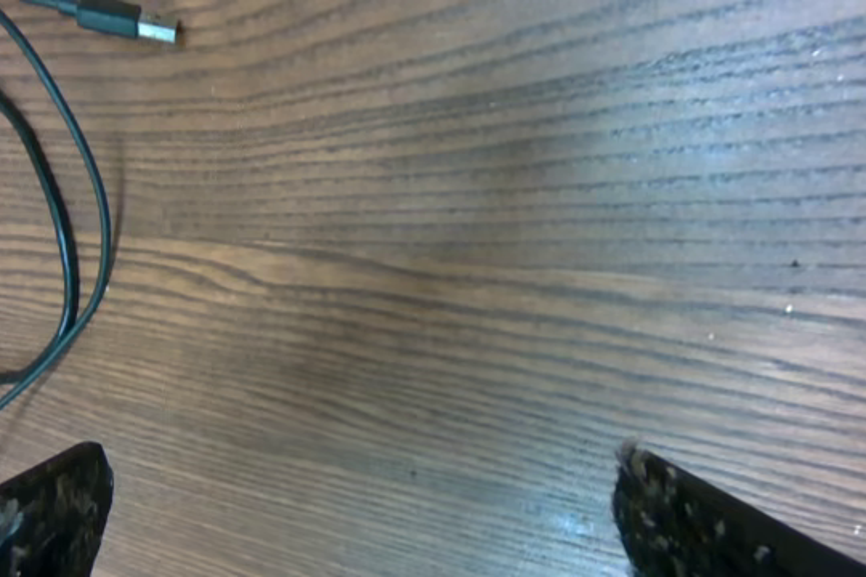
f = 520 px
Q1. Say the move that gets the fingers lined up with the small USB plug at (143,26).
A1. left 7.6 centimeters / up 7.5 centimeters

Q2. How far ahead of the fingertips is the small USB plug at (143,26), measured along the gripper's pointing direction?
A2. 12.7 centimeters

